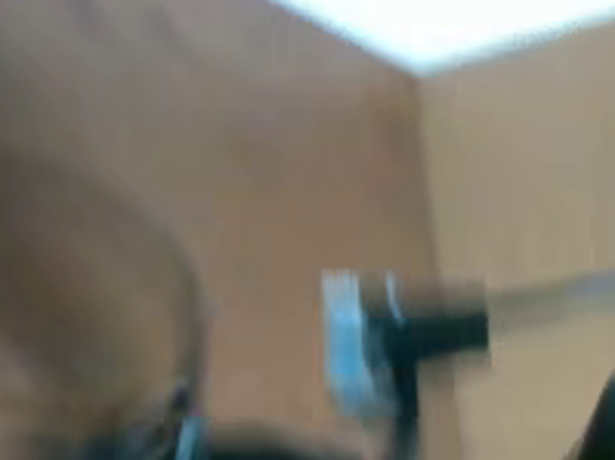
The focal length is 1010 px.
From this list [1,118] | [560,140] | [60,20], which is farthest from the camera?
[560,140]

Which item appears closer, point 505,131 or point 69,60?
point 69,60

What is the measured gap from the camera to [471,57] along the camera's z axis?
104.8 cm

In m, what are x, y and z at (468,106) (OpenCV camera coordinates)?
(0.168, -0.129, 1.044)

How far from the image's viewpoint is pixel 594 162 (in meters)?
0.96

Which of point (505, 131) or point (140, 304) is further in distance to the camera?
point (505, 131)

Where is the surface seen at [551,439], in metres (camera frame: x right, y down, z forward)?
(0.238, 0.207, 0.958)

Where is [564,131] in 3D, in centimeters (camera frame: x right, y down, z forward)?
(25.5, -10.0, 98.1)

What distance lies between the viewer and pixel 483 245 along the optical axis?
1020mm

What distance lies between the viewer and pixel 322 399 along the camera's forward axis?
0.83 m

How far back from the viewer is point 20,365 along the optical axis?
59.2 cm

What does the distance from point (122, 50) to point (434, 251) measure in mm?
440

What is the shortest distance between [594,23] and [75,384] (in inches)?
24.37

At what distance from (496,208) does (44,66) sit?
501mm

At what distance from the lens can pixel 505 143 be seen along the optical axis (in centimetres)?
101.6

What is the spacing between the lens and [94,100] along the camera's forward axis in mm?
682

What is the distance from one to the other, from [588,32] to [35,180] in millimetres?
576

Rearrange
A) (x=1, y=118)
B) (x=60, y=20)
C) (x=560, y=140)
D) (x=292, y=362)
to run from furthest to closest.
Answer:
(x=560, y=140) → (x=292, y=362) → (x=60, y=20) → (x=1, y=118)

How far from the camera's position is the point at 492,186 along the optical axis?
3.343ft

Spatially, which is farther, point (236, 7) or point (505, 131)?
point (505, 131)

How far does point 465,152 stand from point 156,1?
398 millimetres

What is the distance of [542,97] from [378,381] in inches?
28.30

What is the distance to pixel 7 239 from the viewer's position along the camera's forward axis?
1.985 feet
